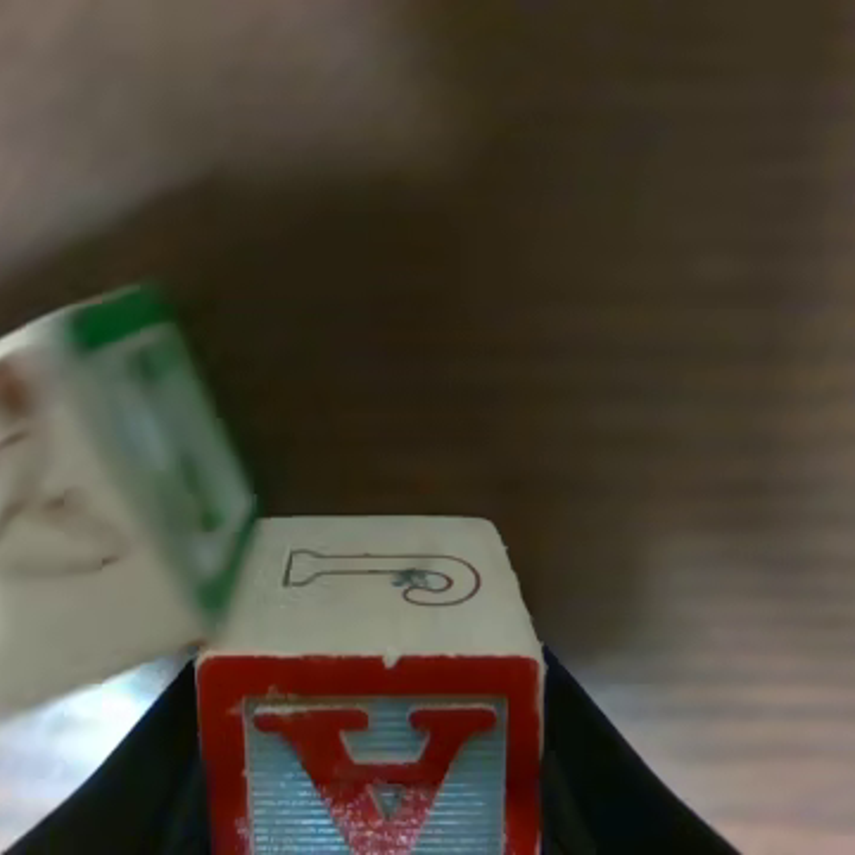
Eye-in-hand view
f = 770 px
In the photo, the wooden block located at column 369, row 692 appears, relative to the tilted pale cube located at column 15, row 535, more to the right.
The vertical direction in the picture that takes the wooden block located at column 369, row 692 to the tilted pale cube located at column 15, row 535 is up.
